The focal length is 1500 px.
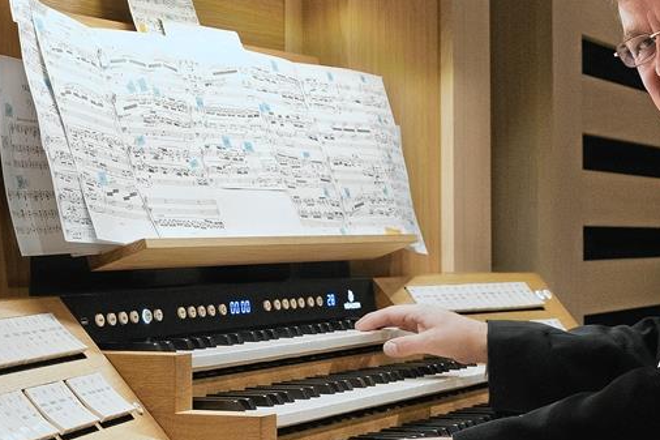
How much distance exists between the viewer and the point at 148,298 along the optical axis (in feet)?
9.08

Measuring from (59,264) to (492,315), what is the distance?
136 centimetres

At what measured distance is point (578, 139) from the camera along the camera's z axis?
4903mm

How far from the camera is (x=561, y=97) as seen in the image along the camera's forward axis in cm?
475

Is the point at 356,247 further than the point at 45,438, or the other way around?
the point at 356,247

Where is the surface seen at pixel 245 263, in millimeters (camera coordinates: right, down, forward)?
(-178, 91, 3173)

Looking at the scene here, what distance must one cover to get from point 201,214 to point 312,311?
487 mm

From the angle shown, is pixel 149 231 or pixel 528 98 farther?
pixel 528 98

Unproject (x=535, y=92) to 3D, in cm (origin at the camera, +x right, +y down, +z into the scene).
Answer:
(65, -40, 472)

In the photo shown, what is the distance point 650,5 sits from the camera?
2482 mm

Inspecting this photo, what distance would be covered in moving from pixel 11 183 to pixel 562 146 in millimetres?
2494

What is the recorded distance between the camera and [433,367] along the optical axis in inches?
134

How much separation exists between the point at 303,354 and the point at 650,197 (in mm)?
2999

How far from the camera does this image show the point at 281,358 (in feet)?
9.73

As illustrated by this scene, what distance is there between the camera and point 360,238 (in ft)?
11.2

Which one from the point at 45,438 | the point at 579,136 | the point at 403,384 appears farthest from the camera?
the point at 579,136

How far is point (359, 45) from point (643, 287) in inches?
86.3

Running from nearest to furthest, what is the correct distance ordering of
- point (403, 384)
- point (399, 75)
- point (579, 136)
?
point (403, 384) < point (399, 75) < point (579, 136)

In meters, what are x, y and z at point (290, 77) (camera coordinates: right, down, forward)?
(-0.09, -0.32, 3.42)

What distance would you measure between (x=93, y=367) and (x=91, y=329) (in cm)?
18

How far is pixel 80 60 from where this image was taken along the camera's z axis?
273 cm

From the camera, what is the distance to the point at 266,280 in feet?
11.2
